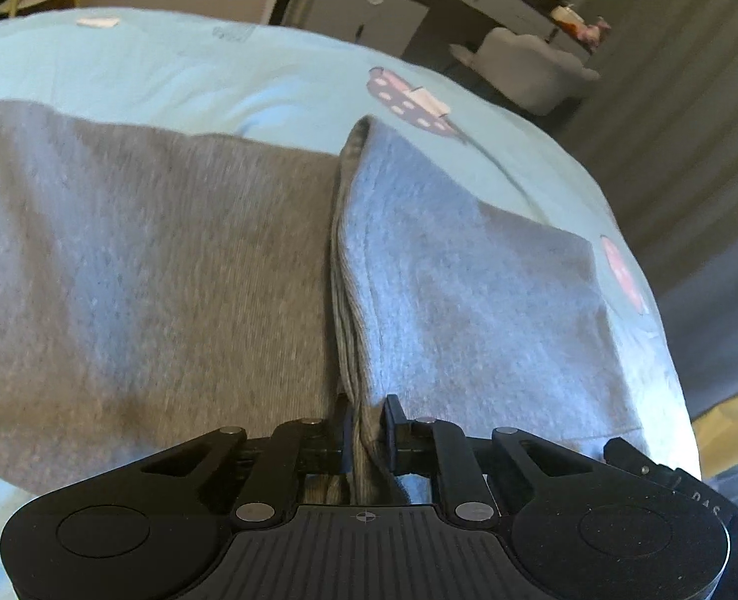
Ranking the light blue bed sheet at (x=214, y=70) and the point at (x=445, y=56) by depth, the farther comes out as the point at (x=445, y=56).
From the point at (x=171, y=57) to the light blue bed sheet at (x=214, y=70) it is 54 mm.
In the real scene, the point at (x=522, y=290) and the point at (x=146, y=486) are separated by 230 mm, point to point.
A string stretched from the point at (x=339, y=50) to the point at (x=445, y=56) would measure 1110 mm.
The point at (x=354, y=99) appears at a camera distance of 349 mm.
Comparing the point at (x=171, y=57) and the point at (x=339, y=50), the more distant object is the point at (x=339, y=50).
